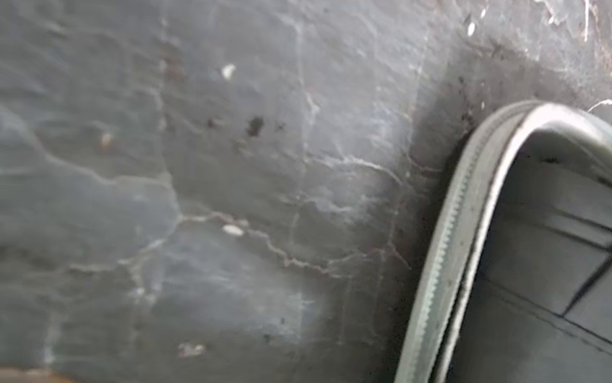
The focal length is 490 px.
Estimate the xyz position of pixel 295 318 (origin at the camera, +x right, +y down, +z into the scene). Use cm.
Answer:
(-0.1, 2.2, 9.0)

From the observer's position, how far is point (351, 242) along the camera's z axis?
0.304 ft

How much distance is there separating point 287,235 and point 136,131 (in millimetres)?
27

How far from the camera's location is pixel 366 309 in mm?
98

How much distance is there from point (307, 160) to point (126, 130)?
2.7 cm

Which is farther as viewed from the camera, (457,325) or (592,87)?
(592,87)

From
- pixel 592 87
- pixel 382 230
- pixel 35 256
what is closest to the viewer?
pixel 35 256

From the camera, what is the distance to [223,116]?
78mm

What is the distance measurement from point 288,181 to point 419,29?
0.04 meters

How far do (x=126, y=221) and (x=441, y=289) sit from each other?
0.164ft

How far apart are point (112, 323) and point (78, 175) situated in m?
0.02

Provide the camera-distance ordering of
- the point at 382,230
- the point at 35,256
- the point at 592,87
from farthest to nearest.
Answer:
the point at 592,87, the point at 382,230, the point at 35,256

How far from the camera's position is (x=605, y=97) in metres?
0.13

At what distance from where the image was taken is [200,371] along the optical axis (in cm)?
8.2

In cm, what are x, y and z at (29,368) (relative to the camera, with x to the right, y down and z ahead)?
(-3.5, 2.2, 7.1)

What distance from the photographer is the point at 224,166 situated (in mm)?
79

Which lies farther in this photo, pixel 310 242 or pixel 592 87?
pixel 592 87

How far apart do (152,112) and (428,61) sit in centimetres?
5.1

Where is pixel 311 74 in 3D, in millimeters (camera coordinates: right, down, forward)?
(2, -18, 83)

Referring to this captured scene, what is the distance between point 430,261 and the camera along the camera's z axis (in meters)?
0.09

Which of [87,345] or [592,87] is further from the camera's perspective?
[592,87]

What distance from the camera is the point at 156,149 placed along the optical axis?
0.07m

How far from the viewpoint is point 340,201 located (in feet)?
0.29
